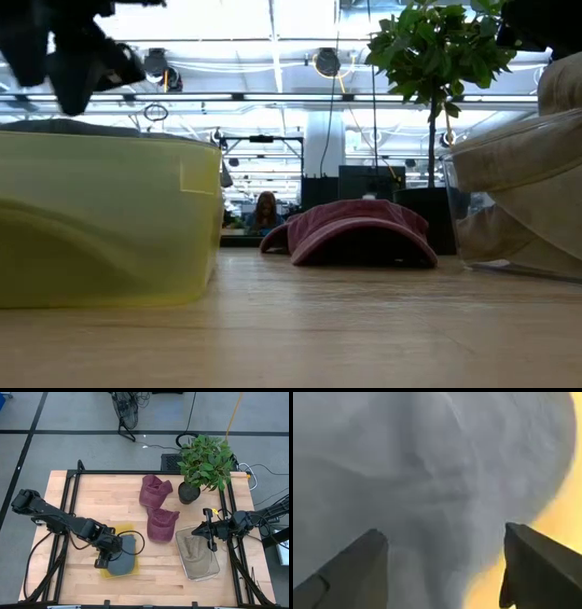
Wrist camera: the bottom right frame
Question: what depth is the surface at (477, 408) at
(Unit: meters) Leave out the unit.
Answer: 0.200

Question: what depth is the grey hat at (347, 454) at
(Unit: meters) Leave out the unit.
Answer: 0.189

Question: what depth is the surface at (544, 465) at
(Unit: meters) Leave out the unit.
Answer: 0.223

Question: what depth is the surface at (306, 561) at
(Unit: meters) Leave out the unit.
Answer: 0.189

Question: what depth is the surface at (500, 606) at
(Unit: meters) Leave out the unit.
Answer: 0.252

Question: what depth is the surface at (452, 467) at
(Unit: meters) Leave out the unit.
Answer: 0.198

